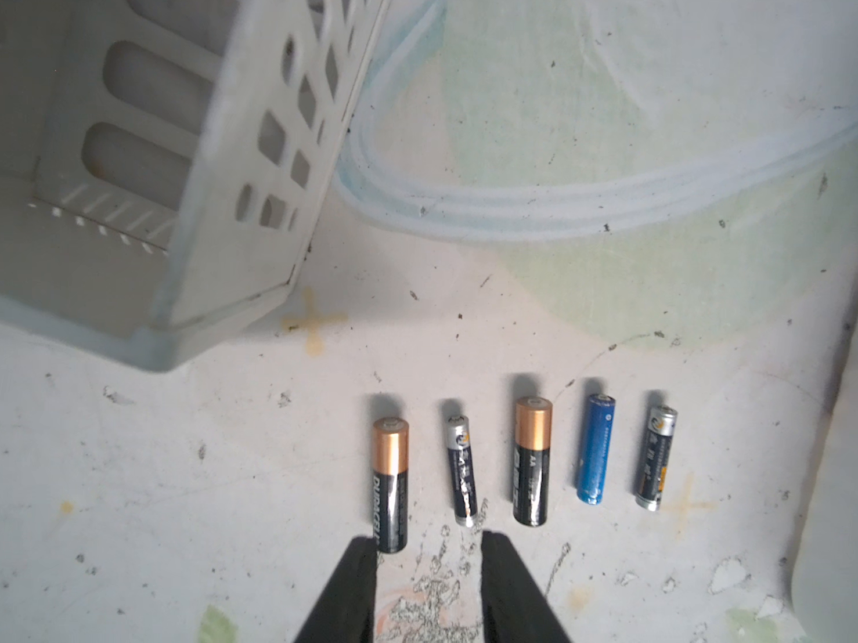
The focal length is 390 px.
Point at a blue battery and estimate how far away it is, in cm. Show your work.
Position in the image: (601, 404)
Endpoints: (589, 503), (602, 394)
Apparent span = sqrt((602 - 589)^2 + (503 - 394)^2) = 110 px
Real span: about 4.5 cm
Depth = focal length * real span / apparent span = 390 * 4.5 / 110 = 16.0 cm
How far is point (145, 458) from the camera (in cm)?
14.6
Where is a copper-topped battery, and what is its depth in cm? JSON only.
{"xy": [531, 407], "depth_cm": 15.1}
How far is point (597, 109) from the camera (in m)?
0.143
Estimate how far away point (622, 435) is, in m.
0.170
